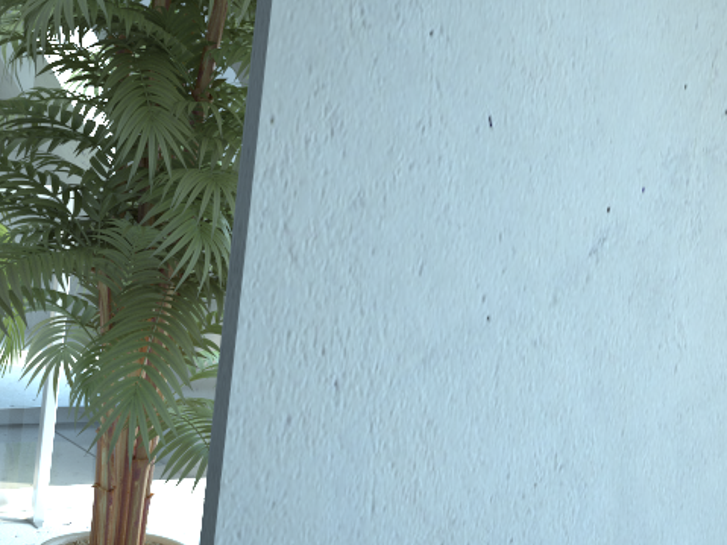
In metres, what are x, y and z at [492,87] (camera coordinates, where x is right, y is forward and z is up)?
(0.14, 1.50, 0.21)

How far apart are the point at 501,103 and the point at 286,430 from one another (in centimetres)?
44

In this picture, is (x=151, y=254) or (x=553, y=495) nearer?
(x=151, y=254)

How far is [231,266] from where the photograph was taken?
4.52ft

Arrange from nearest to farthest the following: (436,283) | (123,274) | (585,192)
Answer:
(123,274)
(436,283)
(585,192)

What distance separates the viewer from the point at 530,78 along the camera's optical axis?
1.53 metres

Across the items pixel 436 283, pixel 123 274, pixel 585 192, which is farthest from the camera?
pixel 585 192

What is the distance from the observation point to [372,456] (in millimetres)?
1481

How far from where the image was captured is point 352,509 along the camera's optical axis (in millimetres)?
1476

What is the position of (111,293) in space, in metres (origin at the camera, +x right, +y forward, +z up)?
(-0.24, 1.31, -0.02)

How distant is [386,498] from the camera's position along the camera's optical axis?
1498 millimetres

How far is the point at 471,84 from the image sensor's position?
58.5 inches

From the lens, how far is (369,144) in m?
1.43

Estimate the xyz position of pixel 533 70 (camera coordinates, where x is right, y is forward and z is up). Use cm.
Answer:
(20, 153, 23)

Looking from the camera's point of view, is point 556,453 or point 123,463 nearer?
point 123,463

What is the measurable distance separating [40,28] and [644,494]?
0.95 metres

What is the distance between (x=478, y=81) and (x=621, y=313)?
1.20 ft

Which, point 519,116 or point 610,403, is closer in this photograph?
point 519,116

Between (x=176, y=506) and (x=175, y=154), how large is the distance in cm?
35

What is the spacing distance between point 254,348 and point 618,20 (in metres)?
0.60

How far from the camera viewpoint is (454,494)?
5.08 feet

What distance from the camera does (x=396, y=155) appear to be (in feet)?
4.74

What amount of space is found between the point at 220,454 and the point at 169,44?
41cm
